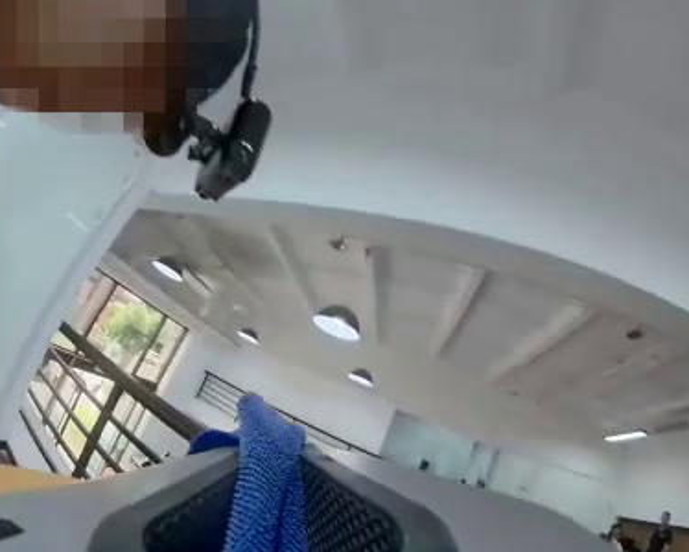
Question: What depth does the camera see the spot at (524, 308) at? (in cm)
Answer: Maybe 351.9 cm.

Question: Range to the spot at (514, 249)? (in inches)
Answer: That's 45.0 in.

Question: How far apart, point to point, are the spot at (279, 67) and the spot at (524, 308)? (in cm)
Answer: Around 384.1 cm, point to point.

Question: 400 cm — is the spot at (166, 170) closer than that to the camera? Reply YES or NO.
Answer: YES

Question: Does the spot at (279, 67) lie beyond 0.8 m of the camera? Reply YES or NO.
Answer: YES

